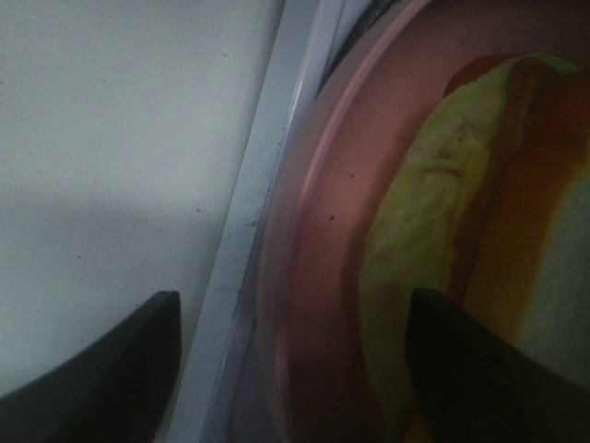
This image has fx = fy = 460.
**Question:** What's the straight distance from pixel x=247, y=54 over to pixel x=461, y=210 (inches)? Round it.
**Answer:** about 4 inches

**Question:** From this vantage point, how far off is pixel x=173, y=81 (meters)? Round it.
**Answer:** about 0.18 meters

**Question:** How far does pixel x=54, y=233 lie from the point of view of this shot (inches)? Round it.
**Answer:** about 7 inches

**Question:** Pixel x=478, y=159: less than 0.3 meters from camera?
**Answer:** yep

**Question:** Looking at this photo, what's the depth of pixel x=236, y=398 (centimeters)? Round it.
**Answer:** about 16 centimeters

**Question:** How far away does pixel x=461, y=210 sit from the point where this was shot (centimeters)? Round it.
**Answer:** about 15 centimeters

